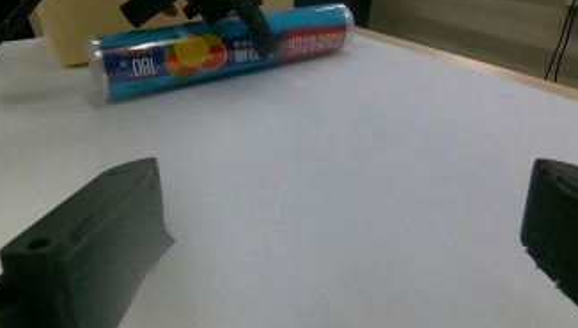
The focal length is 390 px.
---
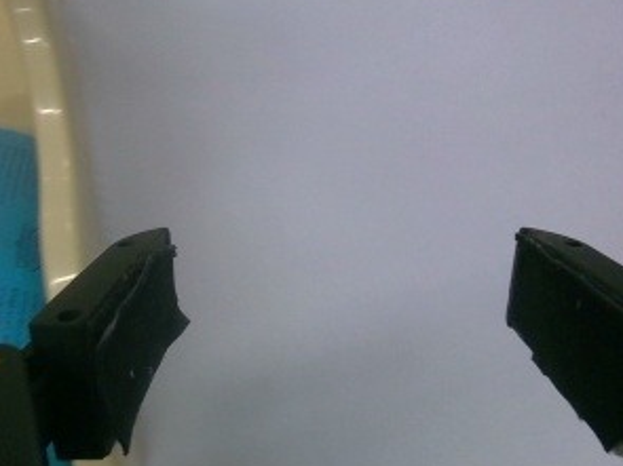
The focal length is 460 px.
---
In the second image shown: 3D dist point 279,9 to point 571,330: 30.5 centimetres
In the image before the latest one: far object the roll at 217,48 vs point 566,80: point 566,80
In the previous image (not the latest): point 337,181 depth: 25.9 centimetres
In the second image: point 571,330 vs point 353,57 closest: point 571,330
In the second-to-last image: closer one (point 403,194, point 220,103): point 403,194
